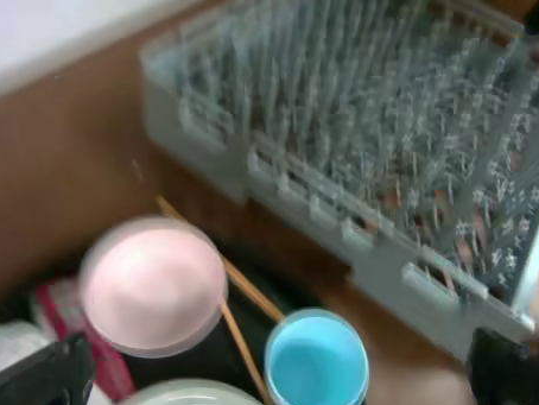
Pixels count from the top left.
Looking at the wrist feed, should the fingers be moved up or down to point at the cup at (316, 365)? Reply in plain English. Shift down.
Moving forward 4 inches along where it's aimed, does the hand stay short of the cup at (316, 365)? yes
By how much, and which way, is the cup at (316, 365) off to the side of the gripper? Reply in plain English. Estimate: 1.1 inches right.
